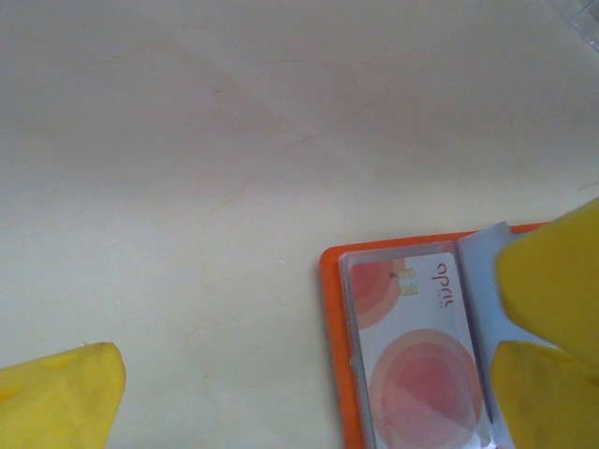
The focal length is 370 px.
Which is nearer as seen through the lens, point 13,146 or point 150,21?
point 13,146

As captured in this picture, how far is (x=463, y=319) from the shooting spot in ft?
0.552

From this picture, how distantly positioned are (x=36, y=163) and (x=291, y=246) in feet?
0.391

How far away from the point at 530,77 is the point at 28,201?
0.275 meters

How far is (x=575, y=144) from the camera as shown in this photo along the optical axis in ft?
0.706

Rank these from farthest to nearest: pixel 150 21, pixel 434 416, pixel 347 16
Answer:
pixel 347 16 → pixel 150 21 → pixel 434 416

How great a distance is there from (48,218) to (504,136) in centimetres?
23.5

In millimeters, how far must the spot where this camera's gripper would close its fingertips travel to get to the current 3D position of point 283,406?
78

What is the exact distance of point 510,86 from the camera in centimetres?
21.6

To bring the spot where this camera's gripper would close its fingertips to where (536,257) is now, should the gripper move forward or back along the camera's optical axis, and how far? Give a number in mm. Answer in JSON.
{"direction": "back", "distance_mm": 31}

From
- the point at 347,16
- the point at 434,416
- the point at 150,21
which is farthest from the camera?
the point at 347,16

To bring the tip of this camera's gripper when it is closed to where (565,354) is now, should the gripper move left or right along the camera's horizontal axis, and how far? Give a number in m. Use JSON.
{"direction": "right", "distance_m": 0.056}

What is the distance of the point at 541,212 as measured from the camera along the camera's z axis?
201 mm

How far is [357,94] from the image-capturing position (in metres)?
0.196

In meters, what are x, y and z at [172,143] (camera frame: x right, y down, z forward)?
(-0.060, -0.038, 0.173)

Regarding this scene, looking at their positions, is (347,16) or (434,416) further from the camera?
(347,16)

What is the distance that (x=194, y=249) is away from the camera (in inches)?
6.48

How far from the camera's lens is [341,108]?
0.193 meters

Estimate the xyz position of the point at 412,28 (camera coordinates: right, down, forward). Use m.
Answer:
(0.065, -0.113, 0.212)

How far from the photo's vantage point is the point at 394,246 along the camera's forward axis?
0.176 meters

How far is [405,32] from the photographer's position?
0.210 meters

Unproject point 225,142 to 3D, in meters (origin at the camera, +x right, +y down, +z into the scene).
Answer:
(-0.036, -0.039, 0.178)

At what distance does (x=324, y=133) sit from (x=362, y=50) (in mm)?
56

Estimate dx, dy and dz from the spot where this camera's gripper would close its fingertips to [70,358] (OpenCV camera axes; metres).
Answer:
(-0.053, -0.005, -0.012)

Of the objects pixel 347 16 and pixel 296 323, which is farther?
pixel 347 16

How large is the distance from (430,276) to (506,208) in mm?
67

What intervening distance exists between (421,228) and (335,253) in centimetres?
4.8
